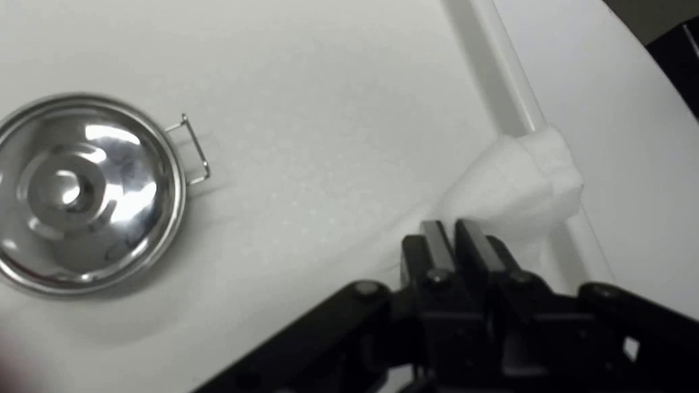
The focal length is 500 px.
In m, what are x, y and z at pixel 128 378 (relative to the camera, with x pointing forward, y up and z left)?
(0.263, -0.096, 0.116)

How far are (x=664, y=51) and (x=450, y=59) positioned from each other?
0.278 m

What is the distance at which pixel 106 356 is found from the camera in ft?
0.868

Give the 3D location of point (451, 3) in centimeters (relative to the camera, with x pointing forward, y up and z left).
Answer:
(31.0, 12.1, -6.4)

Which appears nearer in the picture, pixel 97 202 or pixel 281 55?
pixel 97 202

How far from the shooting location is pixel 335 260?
0.923 feet

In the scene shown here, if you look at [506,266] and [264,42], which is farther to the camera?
[264,42]

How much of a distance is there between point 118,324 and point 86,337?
0.057ft

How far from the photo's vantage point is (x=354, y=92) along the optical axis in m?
0.300

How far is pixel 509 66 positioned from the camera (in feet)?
0.925

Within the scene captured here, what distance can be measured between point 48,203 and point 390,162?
0.596ft

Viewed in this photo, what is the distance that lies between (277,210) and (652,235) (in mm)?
231

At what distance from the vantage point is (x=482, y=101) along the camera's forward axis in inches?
11.87

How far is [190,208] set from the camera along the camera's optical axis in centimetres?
28.2

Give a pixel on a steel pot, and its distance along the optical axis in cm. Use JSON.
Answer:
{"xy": [76, 192], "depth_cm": 25.6}

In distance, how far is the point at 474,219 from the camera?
0.179 metres

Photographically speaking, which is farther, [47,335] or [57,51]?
[57,51]

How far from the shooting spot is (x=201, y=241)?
0.279 m
